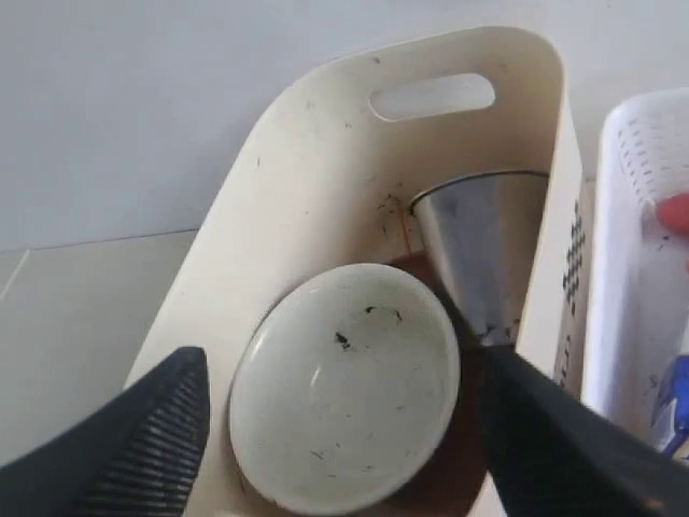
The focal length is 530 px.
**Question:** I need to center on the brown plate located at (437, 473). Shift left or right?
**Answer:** right

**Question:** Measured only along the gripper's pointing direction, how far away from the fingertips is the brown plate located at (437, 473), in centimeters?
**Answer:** 9.6

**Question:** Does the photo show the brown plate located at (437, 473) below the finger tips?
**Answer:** yes

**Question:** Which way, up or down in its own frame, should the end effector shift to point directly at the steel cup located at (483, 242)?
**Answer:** down

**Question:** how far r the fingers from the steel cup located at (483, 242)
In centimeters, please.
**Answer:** 15.7

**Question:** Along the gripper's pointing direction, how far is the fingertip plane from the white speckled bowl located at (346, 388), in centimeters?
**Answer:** 15.7

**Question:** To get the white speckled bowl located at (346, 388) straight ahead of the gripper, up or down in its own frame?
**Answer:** down

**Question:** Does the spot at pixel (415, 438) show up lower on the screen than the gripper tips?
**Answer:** yes

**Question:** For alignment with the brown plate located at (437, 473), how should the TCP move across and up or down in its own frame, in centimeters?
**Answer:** right by 4.7 and down by 12.1

